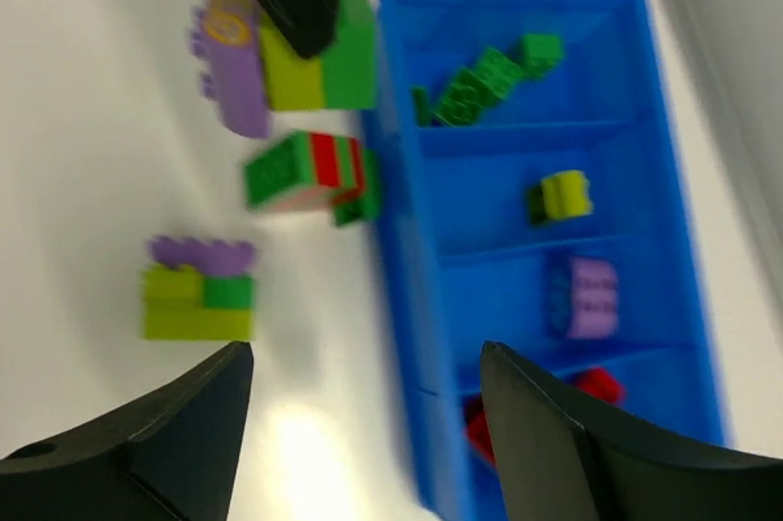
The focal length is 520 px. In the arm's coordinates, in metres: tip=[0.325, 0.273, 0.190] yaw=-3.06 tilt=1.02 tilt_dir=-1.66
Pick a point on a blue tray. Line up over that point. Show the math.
Blue tray: at (464, 257)
Where the gripper would land: (285, 355)
Error right in the picture ≈ 0.103 m
Error up in the picture ≈ 0.060 m
Picture right, in the arm's axes = (cos(yaw), sin(yaw)) = (cos(-3.06), sin(-3.06)) = (-0.997, -0.082)
Picture up, in the arm's axes = (-sin(yaw), cos(yaw)) = (0.082, -0.997)
Move = error right × picture right + error up × picture up = 0.103 × (-0.997, -0.082) + 0.060 × (0.082, -0.997) = (-0.098, -0.068) m
New position = tip + move = (0.325, 0.273) + (-0.098, -0.068) = (0.227, 0.205) m
Distance to move = √((-0.098)² + (-0.068)²) = 0.119 m
Lined up to begin with (within 0.02 m)? 0.119 ≥ 0.02, so no
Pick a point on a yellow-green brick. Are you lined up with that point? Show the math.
Yellow-green brick: at (293, 77)
Where the gripper would land: (285, 355)
Error right in the picture ≈ -0.020 m
Error up in the picture ≈ 0.093 m
Picture right, in the arm's axes = (cos(yaw), sin(yaw)) = (cos(-3.06), sin(-3.06)) = (-0.997, -0.082)
Picture up, in the arm's axes = (-sin(yaw), cos(yaw)) = (0.082, -0.997)
Move = error right × picture right + error up × picture up = -0.020 × (-0.997, -0.082) + 0.093 × (0.082, -0.997) = (0.028, -0.091) m
New position = tip + move = (0.325, 0.273) + (0.028, -0.091) = (0.353, 0.182) m
Distance to move = √(0.028² + (-0.091)²) = 0.095 m
Lined up (within 0.02 m)? 0.095 ≥ 0.02, so no
